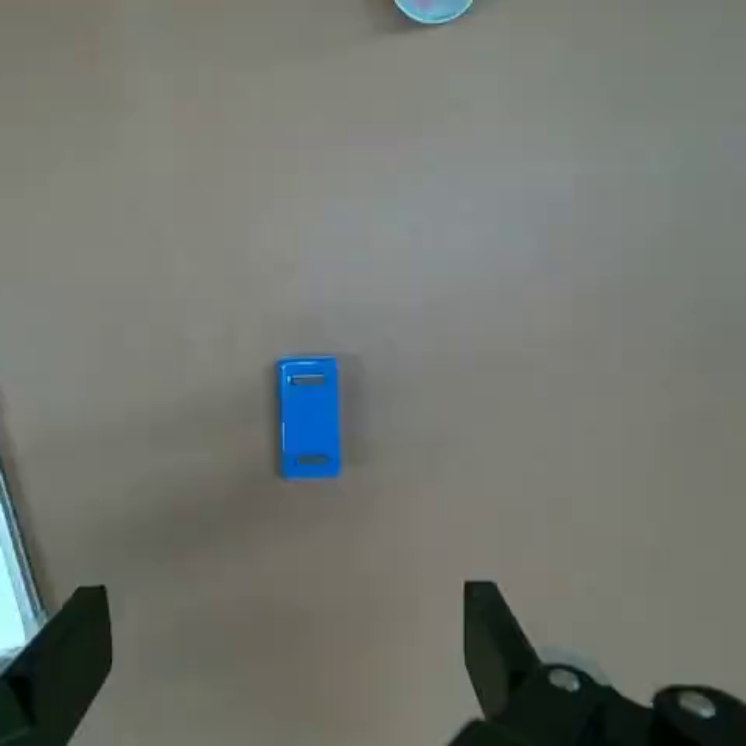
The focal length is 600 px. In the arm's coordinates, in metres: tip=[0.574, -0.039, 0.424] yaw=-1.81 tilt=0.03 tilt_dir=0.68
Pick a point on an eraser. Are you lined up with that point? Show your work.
Eraser: pixel (310, 415)
Where the gripper would land: (328, 395)
Error right in the image ~ -0.017 m
Error up in the image ~ -0.018 m
Image right, in the arm's axes = (cos(yaw), sin(yaw)) = (cos(-1.81), sin(-1.81)) = (-0.237, -0.972)
Image up, in the arm's axes = (-sin(yaw), cos(yaw)) = (0.972, -0.237)
Move = error right * image right + error up * image up = -0.017 * (-0.237, -0.972) + (-0.018) * (0.972, -0.237) = (-0.013, 0.021) m
Target = tip + move = (0.574, -0.039) + (-0.013, 0.021) = (0.561, -0.018) m
Distance to move = sqrt((-0.013)**2 + 0.021**2) = 0.025 m
Lined up (within 0.02 m)? 0.025 >= 0.02, so no
